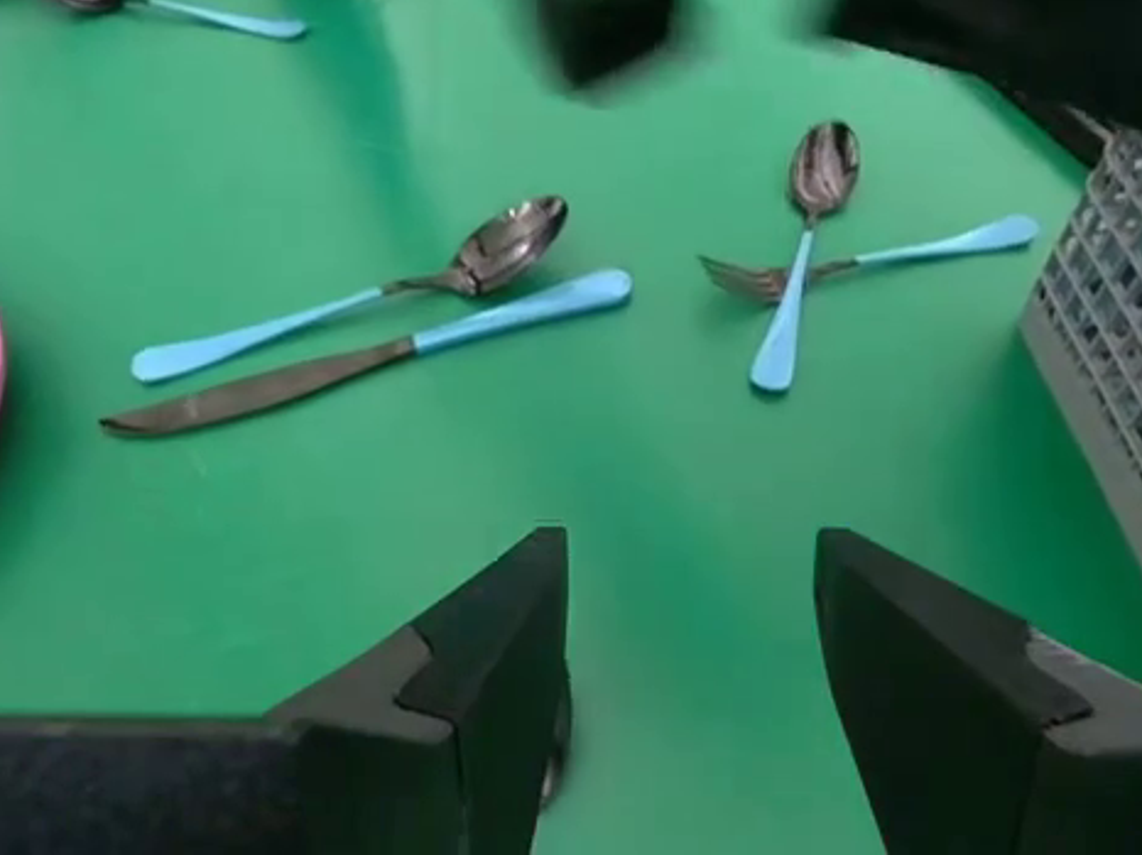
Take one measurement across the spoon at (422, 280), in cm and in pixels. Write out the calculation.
Physical span ≈ 17.9 cm
Endpoints: (173, 377), (562, 226)
Apparent span = √((562 - 173)² + (377 - 226)²) = 417 px
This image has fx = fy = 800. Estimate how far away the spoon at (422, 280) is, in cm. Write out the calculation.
Depth = focal length × physical span / apparent span = 800 × 17.9 / 417 = 34.3 cm
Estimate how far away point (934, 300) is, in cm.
36.3
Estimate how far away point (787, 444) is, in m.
0.32
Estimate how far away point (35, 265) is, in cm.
37.8
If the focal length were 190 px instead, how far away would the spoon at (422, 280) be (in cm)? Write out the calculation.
Depth = focal length × physical span / apparent span = 190 × 17.9 / 417 = 8.2 cm
